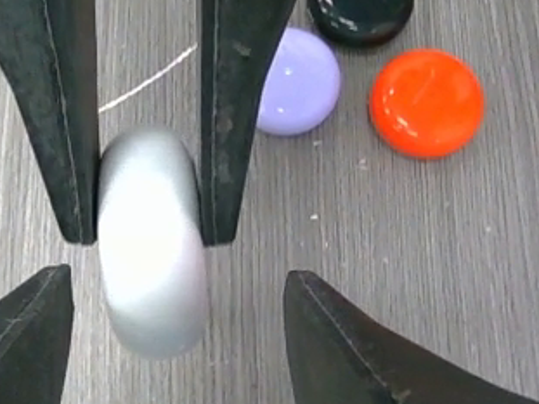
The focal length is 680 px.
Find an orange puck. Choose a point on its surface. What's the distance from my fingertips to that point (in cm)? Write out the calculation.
Where the fingertips would meet: at (176, 283), depth ≈ 14.9 cm
Orange puck: at (428, 97), depth ≈ 29.5 cm
Forward = object depth − fingertip depth = 29.5 − 14.9 = 14.6 cm
Right of the fingertips ≈ 10.7 cm
Down from the fingertips ≈ -6.3 cm
Distance = √(forward² + right² + down²) = √(14.6² + 10.7² + (-6.3)²) = 19.2 cm
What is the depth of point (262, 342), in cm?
29.5
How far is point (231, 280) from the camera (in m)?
0.300
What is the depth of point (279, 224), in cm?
30.5
